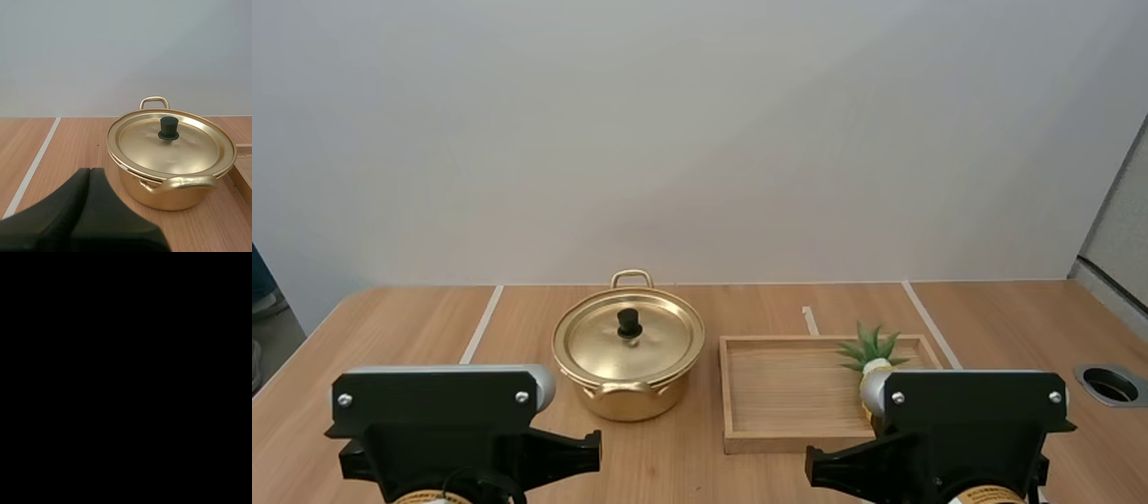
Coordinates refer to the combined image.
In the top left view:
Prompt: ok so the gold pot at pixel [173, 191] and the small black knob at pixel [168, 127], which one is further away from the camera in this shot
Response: The small black knob.

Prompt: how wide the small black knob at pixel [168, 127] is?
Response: ~2 centimetres.

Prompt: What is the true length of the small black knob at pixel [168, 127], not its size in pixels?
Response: ~3 centimetres.

